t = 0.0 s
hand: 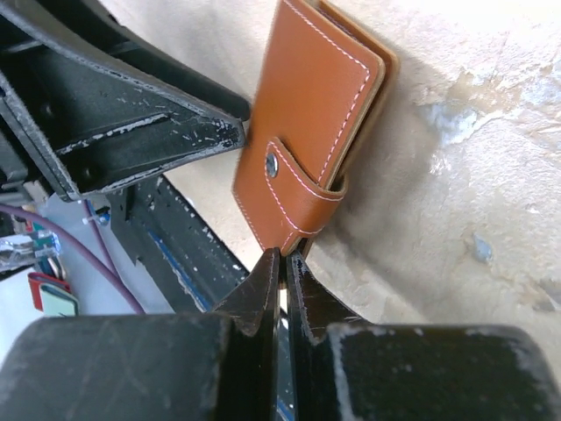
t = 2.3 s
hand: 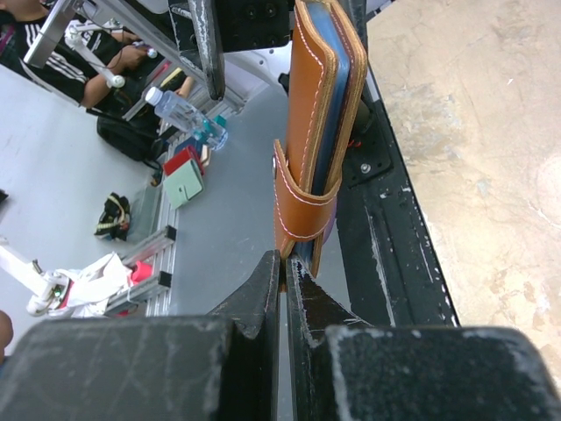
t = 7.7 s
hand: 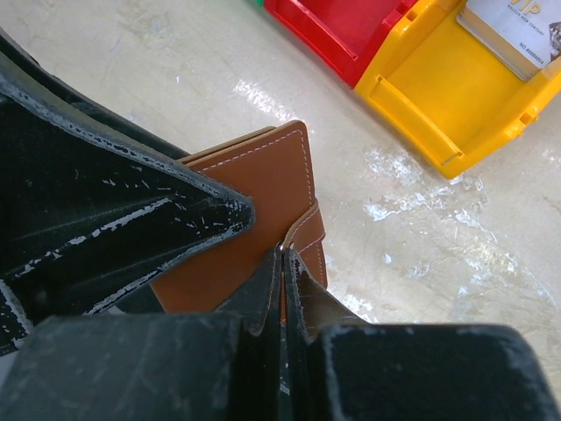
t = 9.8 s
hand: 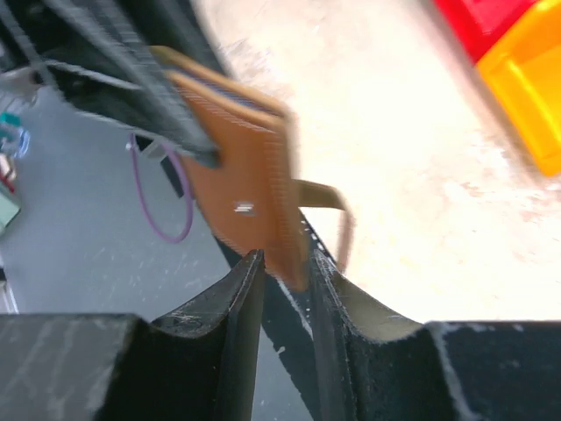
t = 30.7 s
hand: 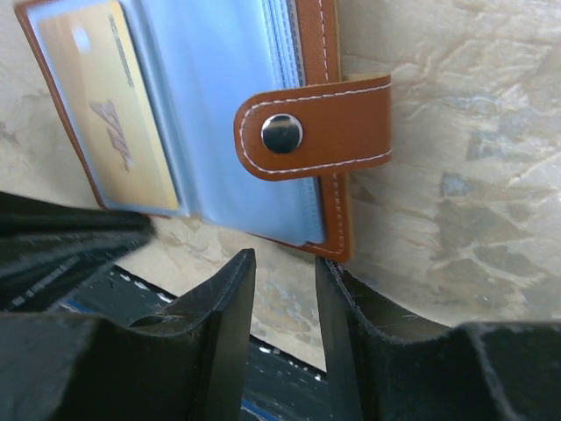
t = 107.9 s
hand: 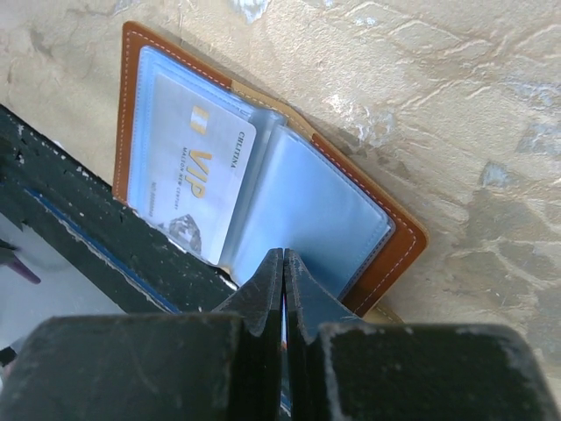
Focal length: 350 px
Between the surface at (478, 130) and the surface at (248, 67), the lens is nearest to the surface at (478, 130).
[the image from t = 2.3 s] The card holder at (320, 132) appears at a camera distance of 4.3 in.
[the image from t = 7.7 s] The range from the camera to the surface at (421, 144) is 11.8 in.
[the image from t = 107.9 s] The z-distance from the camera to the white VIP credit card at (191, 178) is 6.5 in.
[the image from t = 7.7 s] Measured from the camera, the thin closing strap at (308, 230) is 6.4 in away.
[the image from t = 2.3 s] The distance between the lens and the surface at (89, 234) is 94.1 in.
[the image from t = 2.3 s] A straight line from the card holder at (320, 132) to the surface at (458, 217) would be 12.7 in long.
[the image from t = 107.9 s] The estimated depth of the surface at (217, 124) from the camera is 5.7 in.
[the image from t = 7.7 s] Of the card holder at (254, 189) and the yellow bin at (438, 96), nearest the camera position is the card holder.
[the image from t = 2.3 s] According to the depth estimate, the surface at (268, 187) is 24.0 in from the camera.
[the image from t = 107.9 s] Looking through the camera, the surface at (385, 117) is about 4.8 in away.
